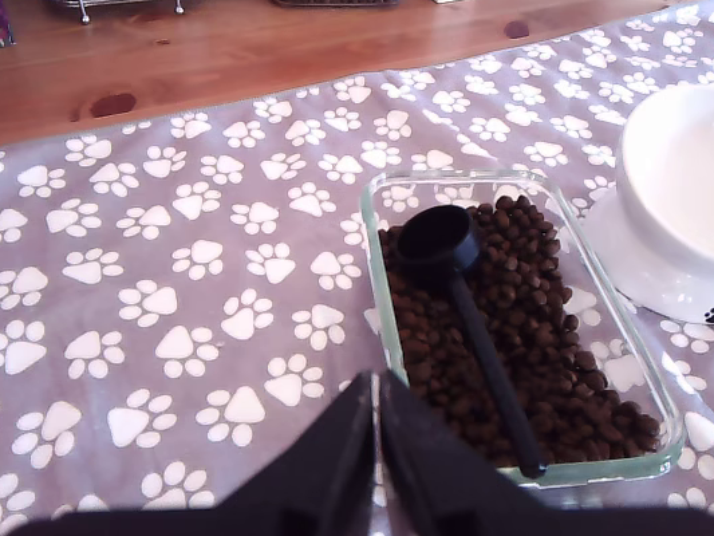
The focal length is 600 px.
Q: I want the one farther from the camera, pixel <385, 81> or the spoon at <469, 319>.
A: pixel <385, 81>
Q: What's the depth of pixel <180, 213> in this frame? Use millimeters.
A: 399
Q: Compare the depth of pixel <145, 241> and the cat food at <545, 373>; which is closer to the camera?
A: cat food at <545, 373>
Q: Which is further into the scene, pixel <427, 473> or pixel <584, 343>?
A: pixel <584, 343>
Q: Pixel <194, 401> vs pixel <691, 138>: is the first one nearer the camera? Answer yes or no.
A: yes
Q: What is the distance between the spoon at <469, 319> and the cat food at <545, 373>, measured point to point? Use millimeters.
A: 48
